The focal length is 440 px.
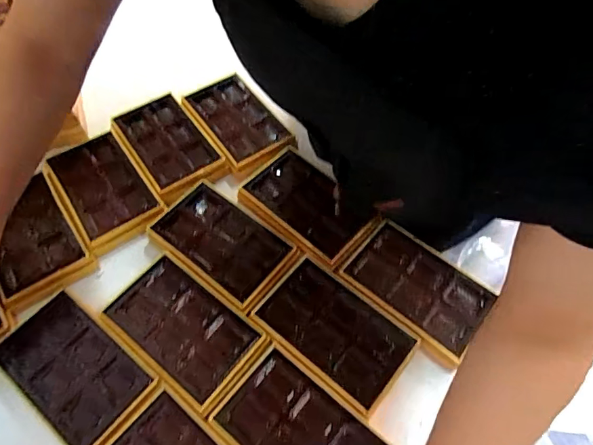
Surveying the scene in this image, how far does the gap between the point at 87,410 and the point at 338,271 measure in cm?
30.3

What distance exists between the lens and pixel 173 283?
520 mm

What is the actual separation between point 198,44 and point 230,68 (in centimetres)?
6.0

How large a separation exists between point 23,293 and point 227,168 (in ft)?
0.958

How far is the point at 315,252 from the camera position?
548mm

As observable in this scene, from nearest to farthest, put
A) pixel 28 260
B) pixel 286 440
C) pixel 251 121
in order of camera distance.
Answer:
pixel 286 440
pixel 28 260
pixel 251 121

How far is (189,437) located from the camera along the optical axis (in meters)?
0.438

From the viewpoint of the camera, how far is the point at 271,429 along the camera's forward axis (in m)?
0.440

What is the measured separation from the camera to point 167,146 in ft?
2.084

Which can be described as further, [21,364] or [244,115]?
[244,115]

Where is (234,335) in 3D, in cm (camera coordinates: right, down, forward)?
(-6.8, 12.4, 49.0)

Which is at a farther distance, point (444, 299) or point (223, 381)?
point (444, 299)

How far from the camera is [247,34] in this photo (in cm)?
34.1

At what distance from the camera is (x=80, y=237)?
54.7 cm

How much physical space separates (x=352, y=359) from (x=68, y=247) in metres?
0.364

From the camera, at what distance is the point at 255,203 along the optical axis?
58.9 cm

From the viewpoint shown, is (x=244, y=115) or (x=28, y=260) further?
(x=244, y=115)

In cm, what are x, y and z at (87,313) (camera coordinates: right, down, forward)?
(-23.9, 10.4, 50.8)

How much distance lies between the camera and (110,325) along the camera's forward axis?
49.0 cm

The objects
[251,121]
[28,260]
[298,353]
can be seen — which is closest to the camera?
[298,353]

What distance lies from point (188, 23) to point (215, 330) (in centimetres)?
46.4

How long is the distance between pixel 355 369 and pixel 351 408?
4.1cm

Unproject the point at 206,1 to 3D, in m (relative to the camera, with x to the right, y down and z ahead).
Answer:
(-0.138, -0.337, 0.676)
